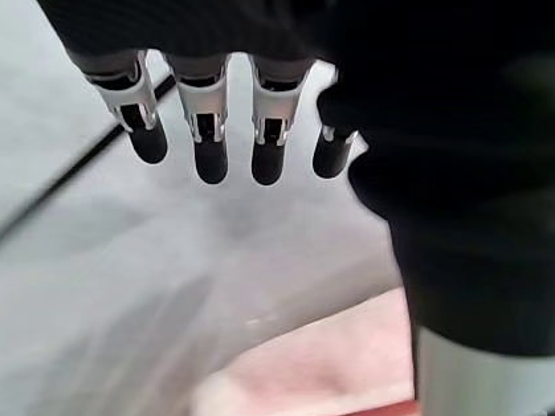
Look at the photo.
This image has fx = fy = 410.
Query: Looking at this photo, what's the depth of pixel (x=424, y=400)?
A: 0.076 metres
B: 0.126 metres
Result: A
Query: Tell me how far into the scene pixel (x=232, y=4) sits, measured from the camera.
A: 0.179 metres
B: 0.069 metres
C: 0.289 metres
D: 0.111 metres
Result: B
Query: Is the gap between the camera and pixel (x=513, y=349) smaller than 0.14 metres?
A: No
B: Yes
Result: B
